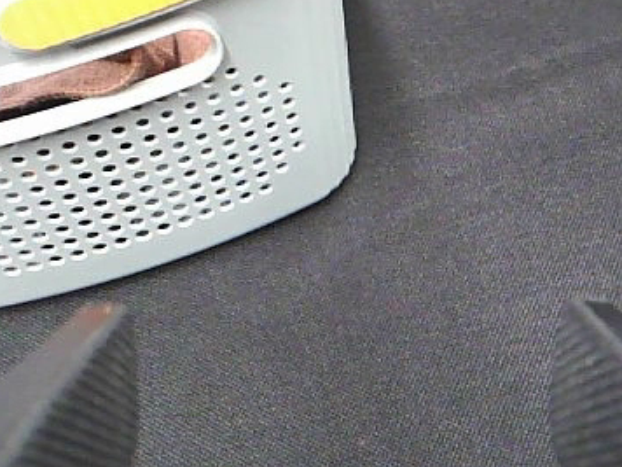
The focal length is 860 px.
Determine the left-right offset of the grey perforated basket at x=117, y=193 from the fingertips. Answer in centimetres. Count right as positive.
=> -9.5
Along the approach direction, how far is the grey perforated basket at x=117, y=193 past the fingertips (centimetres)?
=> 24.7
